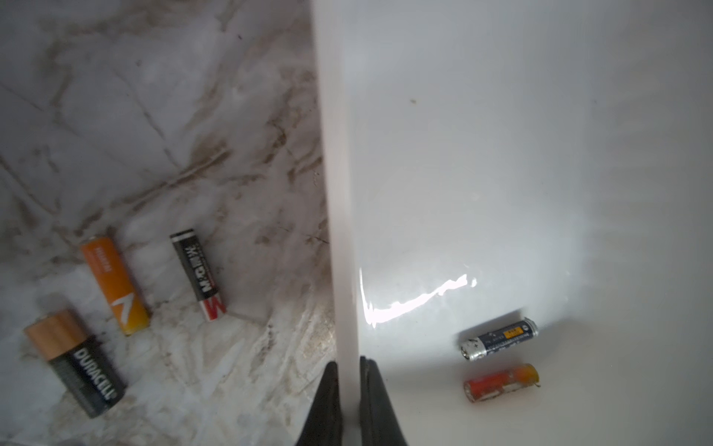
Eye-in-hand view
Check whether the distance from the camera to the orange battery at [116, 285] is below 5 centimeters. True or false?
false
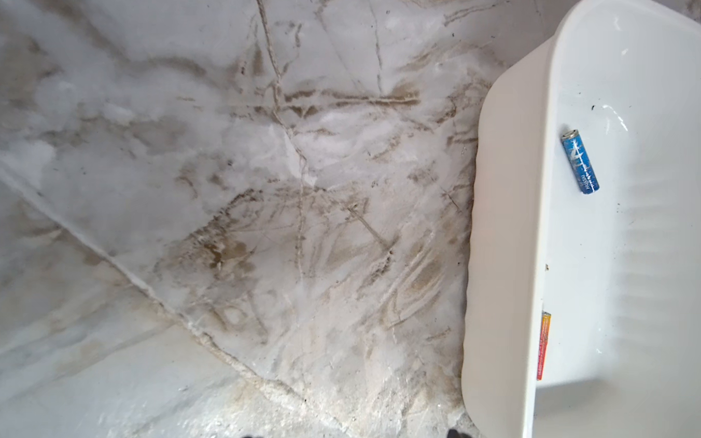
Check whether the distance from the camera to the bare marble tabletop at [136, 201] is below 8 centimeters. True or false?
false
